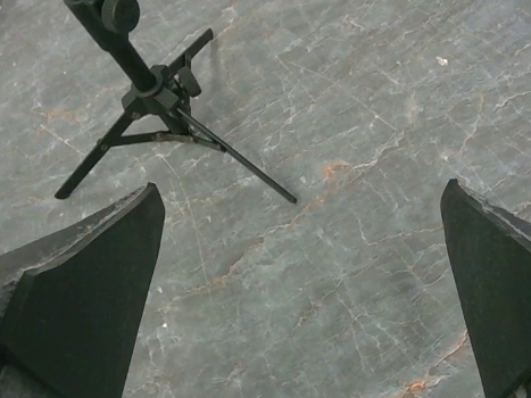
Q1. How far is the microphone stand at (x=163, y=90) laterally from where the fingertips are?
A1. left: 9.4 cm

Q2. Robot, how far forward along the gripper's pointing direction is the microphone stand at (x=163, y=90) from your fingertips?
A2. ~15.1 cm

